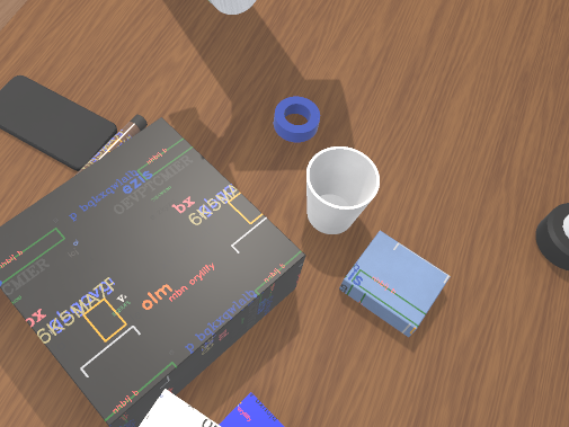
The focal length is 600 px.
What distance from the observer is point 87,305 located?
516 millimetres

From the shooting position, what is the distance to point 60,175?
67.2 centimetres

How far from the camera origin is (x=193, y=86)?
2.463 feet

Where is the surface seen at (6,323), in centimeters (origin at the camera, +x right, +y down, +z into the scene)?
(-27.9, 11.1, 58.6)

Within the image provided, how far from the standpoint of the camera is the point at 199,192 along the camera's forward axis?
1.905ft

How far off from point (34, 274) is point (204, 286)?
0.153m

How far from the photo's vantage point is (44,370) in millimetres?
569

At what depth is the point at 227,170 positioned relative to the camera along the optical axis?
696 millimetres

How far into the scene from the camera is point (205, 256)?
1.801 ft

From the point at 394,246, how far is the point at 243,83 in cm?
28.6

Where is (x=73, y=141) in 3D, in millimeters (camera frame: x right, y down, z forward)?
(-245, -84, 686)

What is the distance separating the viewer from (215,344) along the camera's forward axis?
0.543 metres

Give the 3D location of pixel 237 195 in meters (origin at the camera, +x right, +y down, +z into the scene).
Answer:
(-0.046, -0.018, 0.583)

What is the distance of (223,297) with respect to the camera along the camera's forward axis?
532 millimetres
